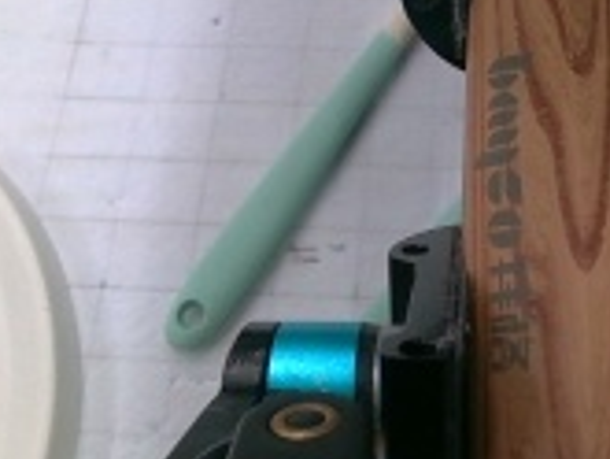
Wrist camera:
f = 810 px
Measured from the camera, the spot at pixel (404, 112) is 23.5 centimeters away.
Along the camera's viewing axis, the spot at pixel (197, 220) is 23.6 centimeters out.
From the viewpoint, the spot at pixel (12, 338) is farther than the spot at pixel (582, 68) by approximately 13.6 centimeters.
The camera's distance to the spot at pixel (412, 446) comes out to 7.4 centimeters.
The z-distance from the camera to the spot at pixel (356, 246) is 22.3 centimeters.
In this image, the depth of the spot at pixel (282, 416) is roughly 7.5 centimeters.
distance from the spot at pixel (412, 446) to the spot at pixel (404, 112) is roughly 17.1 centimeters
